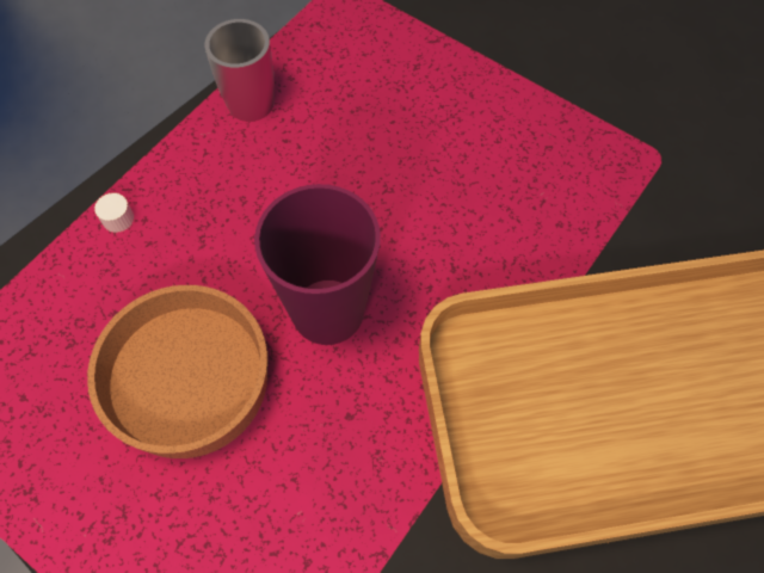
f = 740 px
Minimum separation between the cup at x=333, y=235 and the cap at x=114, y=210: 0.146 m
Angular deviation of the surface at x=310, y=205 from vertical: 6 deg
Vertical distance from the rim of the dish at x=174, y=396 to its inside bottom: 0.024 m
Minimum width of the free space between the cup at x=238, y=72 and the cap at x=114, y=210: 0.117 m
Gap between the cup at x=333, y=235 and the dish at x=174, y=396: 0.022 m
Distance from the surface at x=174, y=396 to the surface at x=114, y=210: 0.160 m
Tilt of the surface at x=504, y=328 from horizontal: 0 deg
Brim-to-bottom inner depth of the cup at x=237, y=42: 0.069 m
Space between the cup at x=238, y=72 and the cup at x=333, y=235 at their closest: 0.151 m
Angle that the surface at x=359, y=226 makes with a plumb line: 6 deg
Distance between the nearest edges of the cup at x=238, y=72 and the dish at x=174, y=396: 0.169 m
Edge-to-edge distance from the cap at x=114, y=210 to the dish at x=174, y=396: 0.081 m
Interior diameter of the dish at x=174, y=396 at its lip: 0.112 m
